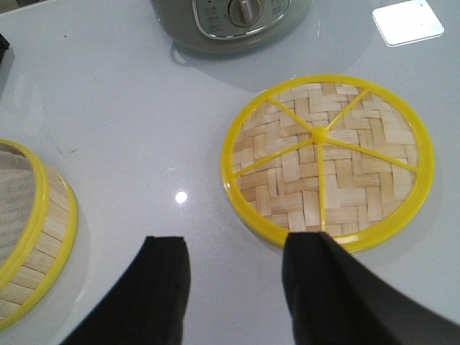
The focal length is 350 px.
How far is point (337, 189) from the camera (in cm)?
34.3
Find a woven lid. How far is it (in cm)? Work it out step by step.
Position in the image: (328, 154)
Edge pixels: (222, 154), (433, 169)
Span in the image = sqrt((433 - 222)^2 + (169 - 154)^2) = 212 px
Real span: about 21.5 cm
Distance from the camera = focal length * real span / span in the image = 350 * 21.5 / 212 = 35.5 cm
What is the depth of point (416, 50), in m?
0.456
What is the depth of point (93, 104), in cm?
52.7
